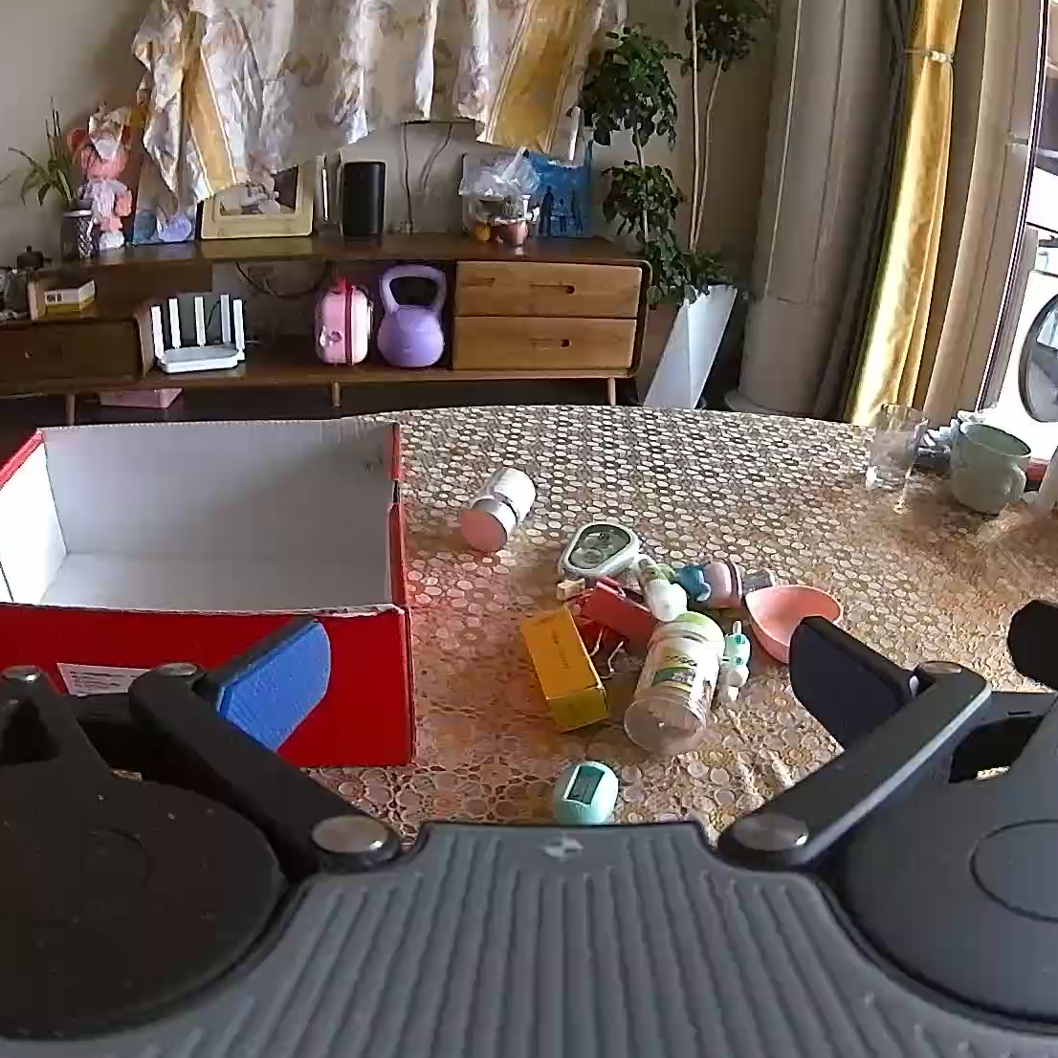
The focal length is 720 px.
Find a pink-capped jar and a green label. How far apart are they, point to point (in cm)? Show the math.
Pink-capped jar: at (497, 507), depth ≈ 53.0 cm
Green label: at (676, 680), depth ≈ 36.3 cm
Gap across the image ≈ 13.4 cm
Depth gap = 53.0 - 36.3 = 16.7 cm
Total distance = √(gap across the image² + depth gap²) = √(13.4² + 16.7²) = 21.4 cm
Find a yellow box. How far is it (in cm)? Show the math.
Pixel: (564, 669)
Edges: (537, 681), (591, 659)
Size in pixels = √((591 - 537)² + (681 - 659)²) = 58 px
True size ≈ 3.2 cm
Distance from the camera = focal length × true size / size in pixels = 720 × 3.2 / 58 = 39.7 cm
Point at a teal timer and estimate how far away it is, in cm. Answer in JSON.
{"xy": [585, 792], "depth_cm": 31.4}
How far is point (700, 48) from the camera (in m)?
1.751
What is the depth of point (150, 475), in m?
0.450
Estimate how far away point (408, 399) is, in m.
2.052
